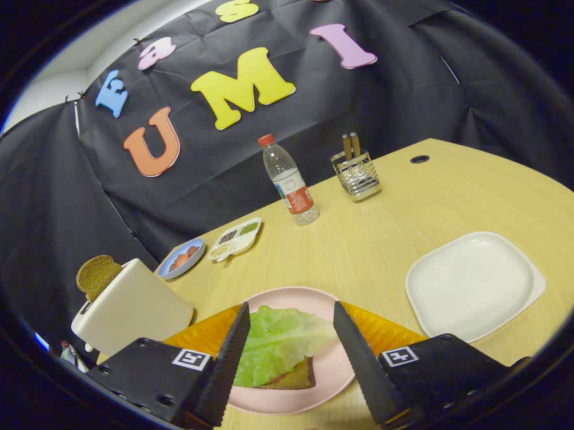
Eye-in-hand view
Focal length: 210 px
depth reading for the leafy greens located at x=277, y=341 (cm)	17.3
depth reading for the point at x=270, y=230 (cm)	54.3
depth reading for the point at x=459, y=163 (cm)	34.4
depth reading for the point at x=203, y=85 (cm)	63.9
depth reading for the point at x=417, y=176 (cm)	40.3
depth reading for the point at x=136, y=262 (cm)	26.1
range offset the point at x=398, y=118 behind the point at x=229, y=246 (cm)	11.7
Distance (the point at x=398, y=118, the point at x=136, y=262) (cm)	94.8
